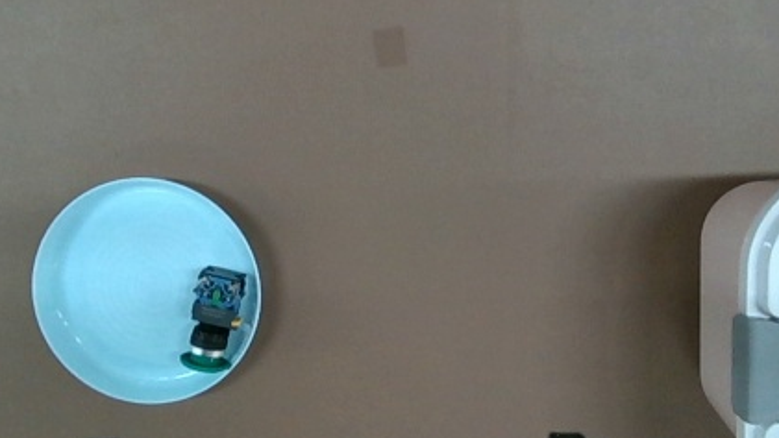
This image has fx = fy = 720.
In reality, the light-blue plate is 18.5 cm wide.
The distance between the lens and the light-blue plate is 58.5 cm.
